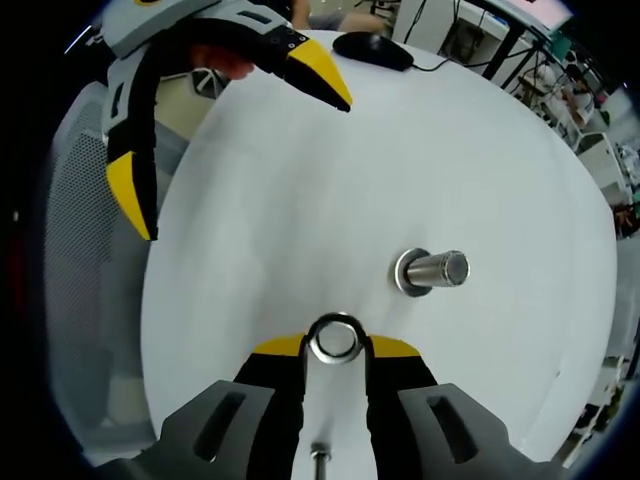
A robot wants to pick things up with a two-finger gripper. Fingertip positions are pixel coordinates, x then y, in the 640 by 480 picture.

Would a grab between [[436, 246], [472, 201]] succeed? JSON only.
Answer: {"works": false, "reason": "finger_hits_object"}

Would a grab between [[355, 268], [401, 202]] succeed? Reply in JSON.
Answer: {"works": false, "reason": "misses"}

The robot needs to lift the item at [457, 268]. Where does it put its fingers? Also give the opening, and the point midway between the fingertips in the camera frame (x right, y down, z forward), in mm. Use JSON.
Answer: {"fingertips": [[388, 294], [466, 252]], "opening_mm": 64, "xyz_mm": [65, 18, 121]}

